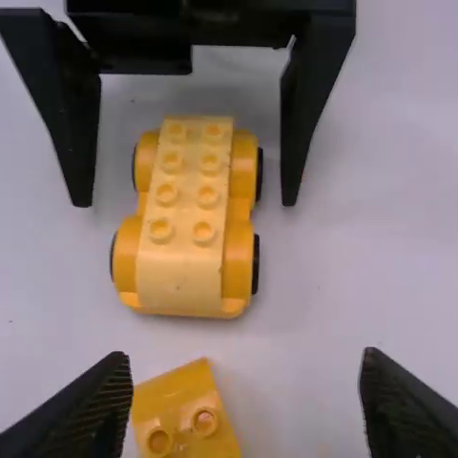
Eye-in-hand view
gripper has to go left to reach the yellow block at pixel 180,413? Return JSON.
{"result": true}
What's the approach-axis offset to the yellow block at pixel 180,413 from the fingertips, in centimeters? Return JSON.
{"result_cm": 1.8}
